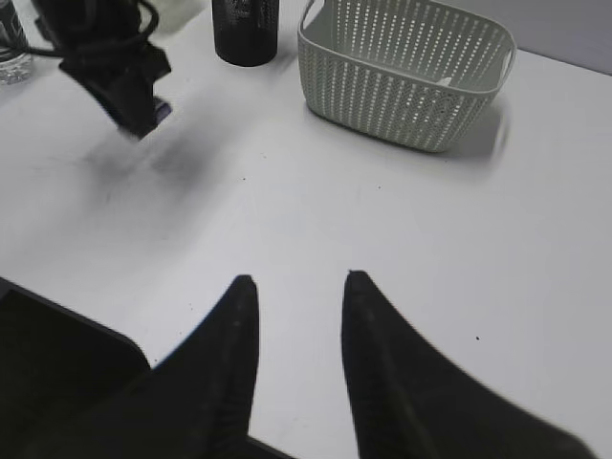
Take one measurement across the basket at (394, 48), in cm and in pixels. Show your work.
Physical span: about 18.7 cm
Edge pixels: (298, 39), (495, 95)
Span in pixels = sqrt((495 - 298)^2 + (95 - 39)^2) = 205 px
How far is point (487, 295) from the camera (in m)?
0.38
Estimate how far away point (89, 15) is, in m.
0.31
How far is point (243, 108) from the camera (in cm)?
50.6
